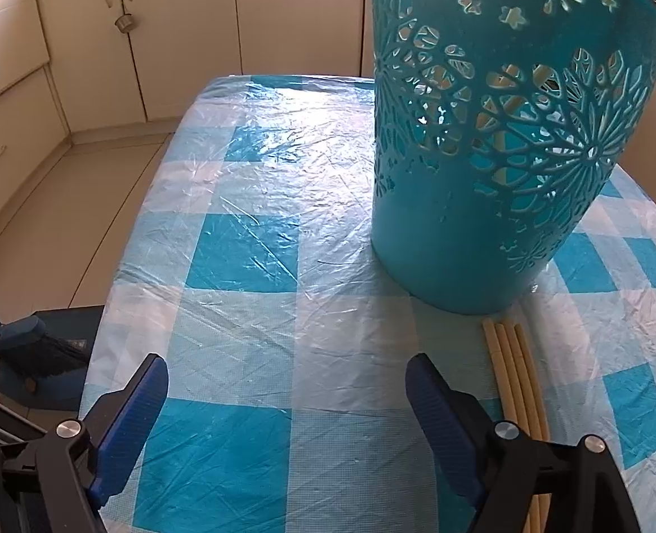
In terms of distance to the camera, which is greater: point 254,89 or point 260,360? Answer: point 254,89
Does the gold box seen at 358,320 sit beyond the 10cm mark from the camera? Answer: No gold box in view, so I can't say.
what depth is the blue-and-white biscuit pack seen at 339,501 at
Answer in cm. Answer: I can't answer that: there isn't a blue-and-white biscuit pack in the photo.
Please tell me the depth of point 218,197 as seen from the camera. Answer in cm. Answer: about 20.6cm
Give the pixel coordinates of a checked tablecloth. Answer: 242,249
